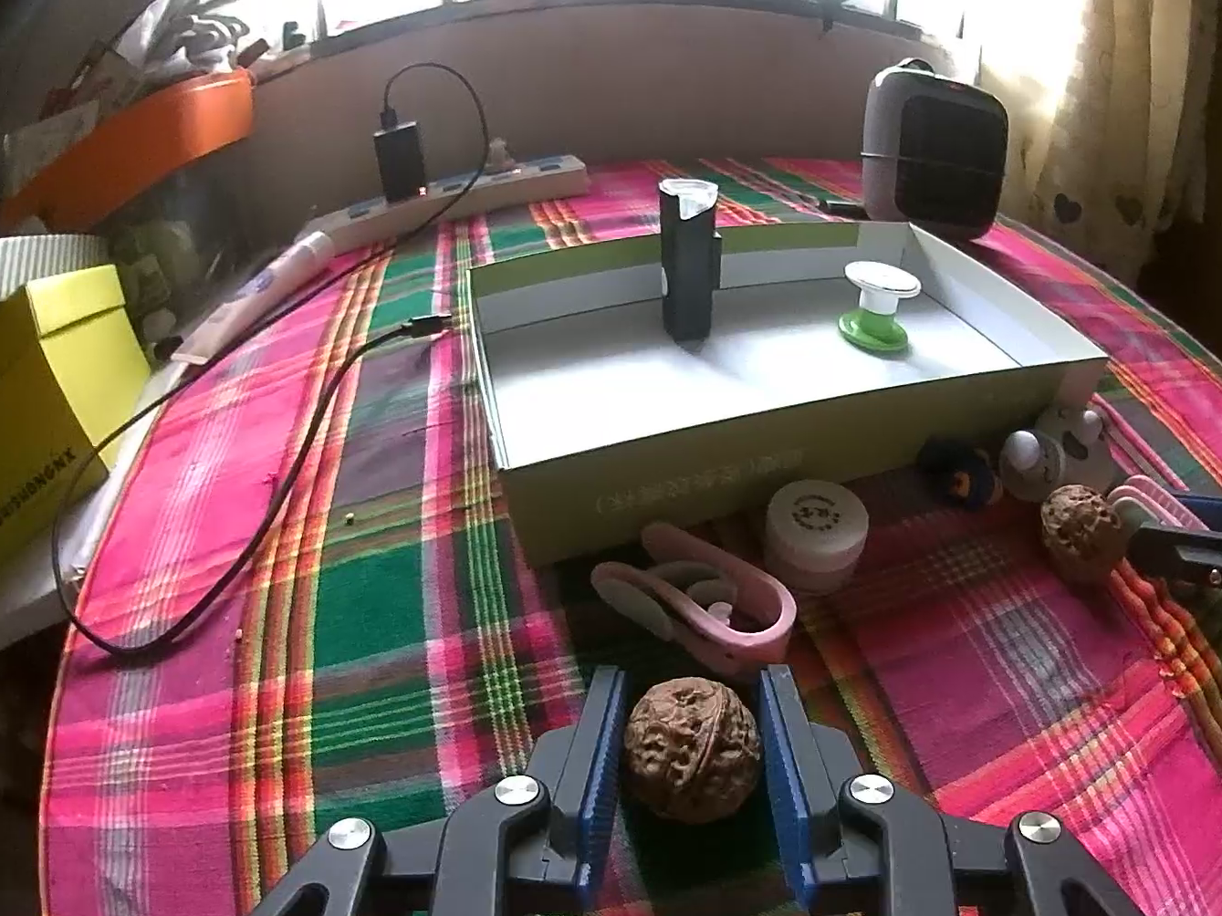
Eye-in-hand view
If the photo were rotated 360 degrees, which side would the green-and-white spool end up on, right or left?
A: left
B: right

B

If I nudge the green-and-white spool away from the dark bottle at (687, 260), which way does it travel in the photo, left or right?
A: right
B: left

A

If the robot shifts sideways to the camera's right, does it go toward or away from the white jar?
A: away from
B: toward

B

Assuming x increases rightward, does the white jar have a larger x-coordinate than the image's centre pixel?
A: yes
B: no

A

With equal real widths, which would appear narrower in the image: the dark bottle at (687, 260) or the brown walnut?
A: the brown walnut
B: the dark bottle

B

